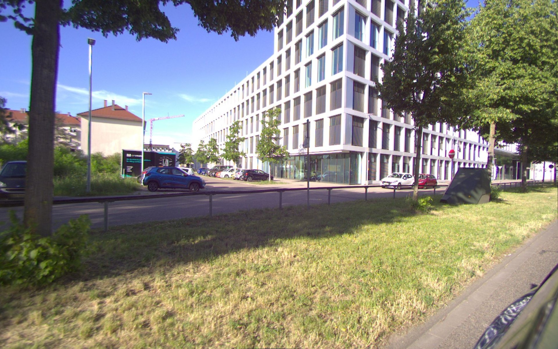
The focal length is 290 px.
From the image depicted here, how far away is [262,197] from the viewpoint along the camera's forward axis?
14293mm

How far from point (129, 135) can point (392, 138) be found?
60.3 m

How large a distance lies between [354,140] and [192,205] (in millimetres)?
21565

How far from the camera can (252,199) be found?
13273mm

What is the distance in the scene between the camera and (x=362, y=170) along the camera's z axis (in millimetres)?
30087

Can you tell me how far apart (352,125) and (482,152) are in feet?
140

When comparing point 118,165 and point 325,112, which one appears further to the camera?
point 325,112

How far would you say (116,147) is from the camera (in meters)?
67.7

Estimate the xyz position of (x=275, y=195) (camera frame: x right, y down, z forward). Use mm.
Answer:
(-4, 1223, 15438)

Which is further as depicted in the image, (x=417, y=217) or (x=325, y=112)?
(x=325, y=112)

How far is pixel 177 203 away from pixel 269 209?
14.7 ft

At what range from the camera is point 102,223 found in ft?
21.0

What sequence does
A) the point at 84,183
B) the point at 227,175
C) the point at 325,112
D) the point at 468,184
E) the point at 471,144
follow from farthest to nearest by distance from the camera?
the point at 471,144 > the point at 227,175 > the point at 325,112 > the point at 84,183 > the point at 468,184

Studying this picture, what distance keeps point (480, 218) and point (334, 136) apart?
21.2 meters

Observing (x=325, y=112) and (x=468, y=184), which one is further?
(x=325, y=112)

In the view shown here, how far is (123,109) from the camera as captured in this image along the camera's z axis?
7108cm

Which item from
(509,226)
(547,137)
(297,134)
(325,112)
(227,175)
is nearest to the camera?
(509,226)

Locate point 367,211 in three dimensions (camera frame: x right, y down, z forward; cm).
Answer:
(285, 121, 889)

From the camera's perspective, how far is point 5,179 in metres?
10.1

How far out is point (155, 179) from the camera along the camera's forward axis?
17153 mm

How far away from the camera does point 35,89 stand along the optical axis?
3.34 meters

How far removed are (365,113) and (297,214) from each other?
24.2m

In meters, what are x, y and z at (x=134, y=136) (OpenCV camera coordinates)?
(-34.13, -8.10, 69.79)
